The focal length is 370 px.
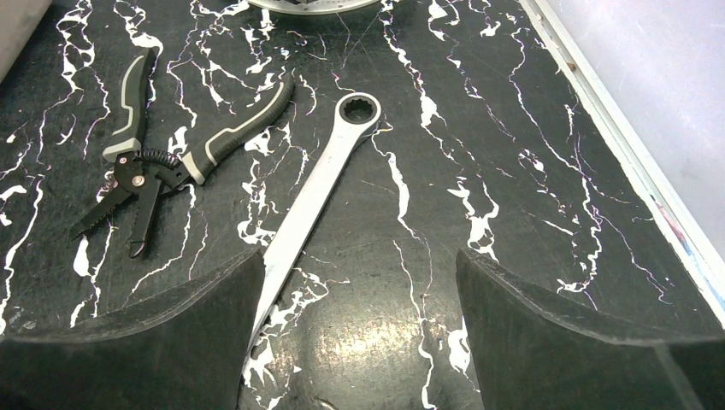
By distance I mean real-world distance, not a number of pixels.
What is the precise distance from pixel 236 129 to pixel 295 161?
0.05m

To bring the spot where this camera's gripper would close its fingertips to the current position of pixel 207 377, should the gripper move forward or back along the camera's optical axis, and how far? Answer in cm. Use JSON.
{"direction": "back", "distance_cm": 5.4}

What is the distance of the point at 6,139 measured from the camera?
10.31 inches

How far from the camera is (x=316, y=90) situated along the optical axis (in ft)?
0.91

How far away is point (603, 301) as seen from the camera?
0.20 meters

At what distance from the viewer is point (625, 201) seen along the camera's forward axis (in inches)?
9.10

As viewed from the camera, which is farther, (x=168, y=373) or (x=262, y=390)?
(x=262, y=390)

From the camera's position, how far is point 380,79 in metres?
0.28

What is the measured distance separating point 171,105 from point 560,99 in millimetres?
287

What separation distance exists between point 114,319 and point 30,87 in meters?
0.31

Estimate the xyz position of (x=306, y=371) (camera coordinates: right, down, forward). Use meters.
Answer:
(-0.029, 0.084, 0.191)

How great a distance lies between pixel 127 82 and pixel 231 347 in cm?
25.1

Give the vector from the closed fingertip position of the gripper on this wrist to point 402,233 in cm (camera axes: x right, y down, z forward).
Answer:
(2.6, -0.4, 7.5)

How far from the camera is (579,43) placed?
31.8cm

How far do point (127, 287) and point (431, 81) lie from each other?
244 millimetres

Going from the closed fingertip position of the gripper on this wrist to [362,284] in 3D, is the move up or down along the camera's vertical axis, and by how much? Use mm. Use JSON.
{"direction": "down", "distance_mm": 24}

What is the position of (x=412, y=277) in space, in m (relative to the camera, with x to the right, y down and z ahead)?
(0.028, 0.039, 0.212)

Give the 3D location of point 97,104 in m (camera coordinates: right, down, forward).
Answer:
(-0.199, -0.078, 0.275)

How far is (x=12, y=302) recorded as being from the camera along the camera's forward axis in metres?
0.21

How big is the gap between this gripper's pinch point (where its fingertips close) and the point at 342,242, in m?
0.07

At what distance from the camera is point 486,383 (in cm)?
11.3

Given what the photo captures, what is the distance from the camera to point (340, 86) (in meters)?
0.28

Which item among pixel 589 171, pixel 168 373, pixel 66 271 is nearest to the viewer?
pixel 168 373

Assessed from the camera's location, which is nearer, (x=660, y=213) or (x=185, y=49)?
(x=660, y=213)

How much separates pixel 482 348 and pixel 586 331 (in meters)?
0.05

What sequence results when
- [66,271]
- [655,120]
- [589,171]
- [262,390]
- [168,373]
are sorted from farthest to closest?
[655,120], [589,171], [66,271], [262,390], [168,373]
